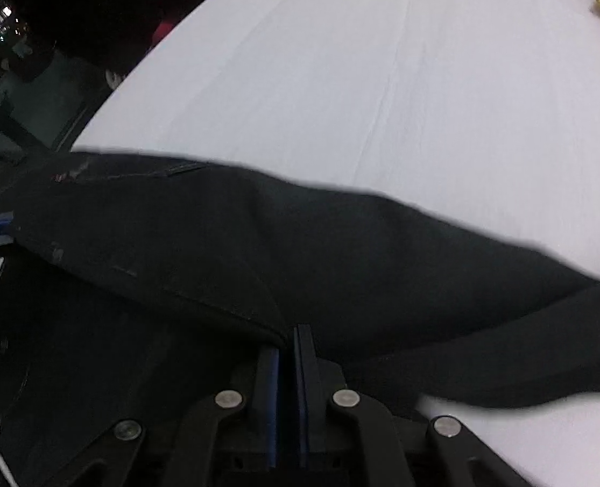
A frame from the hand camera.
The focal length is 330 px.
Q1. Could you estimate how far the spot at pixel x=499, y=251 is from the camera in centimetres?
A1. 15.7 centimeters

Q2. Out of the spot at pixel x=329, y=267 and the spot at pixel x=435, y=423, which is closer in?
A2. The spot at pixel x=435, y=423

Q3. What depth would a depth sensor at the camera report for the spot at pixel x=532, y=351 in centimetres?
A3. 13.5 centimeters

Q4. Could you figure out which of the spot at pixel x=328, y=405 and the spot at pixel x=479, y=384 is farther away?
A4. The spot at pixel x=479, y=384

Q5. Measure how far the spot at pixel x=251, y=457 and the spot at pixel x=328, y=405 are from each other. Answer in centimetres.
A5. 2.3 centimeters

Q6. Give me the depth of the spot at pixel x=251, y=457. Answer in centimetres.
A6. 6.3 centimeters

